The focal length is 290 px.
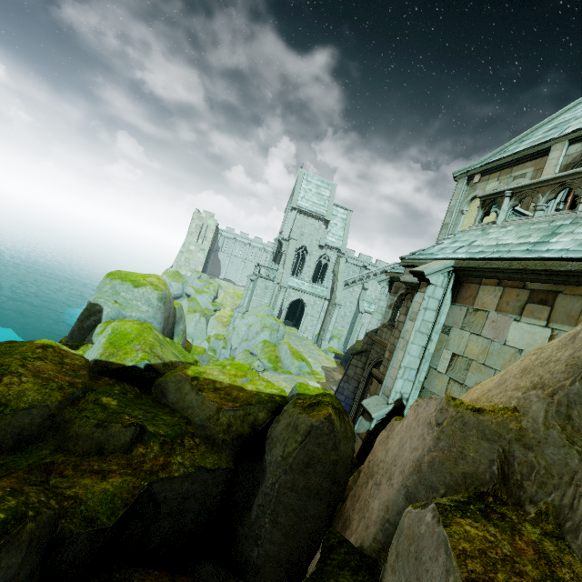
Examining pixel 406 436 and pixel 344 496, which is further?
pixel 344 496

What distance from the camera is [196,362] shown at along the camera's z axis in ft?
27.7

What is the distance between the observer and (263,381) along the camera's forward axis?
7.06 m

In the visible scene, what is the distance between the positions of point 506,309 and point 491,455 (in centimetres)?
484

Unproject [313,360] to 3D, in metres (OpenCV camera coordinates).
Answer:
(2.15, 6.73, 28.14)

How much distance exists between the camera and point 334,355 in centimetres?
3209

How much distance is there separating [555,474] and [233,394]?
16.1 feet

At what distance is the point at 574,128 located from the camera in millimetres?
10297

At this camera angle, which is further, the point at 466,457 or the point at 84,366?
the point at 84,366

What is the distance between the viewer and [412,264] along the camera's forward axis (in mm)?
10008

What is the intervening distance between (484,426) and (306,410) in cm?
282

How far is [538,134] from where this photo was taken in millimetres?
12500

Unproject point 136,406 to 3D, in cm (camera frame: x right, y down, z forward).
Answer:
(-282, 212, 532)

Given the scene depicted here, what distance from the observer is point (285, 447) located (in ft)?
15.8

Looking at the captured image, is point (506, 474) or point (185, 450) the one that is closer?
point (506, 474)

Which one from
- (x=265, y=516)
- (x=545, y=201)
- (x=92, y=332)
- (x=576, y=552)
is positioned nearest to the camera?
(x=576, y=552)

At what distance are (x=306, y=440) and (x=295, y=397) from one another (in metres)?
1.35

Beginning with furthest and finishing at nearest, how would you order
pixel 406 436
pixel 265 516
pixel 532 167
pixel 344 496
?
pixel 532 167, pixel 344 496, pixel 265 516, pixel 406 436

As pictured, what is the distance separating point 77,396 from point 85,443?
82cm

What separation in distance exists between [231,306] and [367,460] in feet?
149

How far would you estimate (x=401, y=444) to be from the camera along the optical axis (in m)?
4.05

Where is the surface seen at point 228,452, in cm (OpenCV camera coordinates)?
(-111, 288, 518)

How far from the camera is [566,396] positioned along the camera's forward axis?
2748 mm
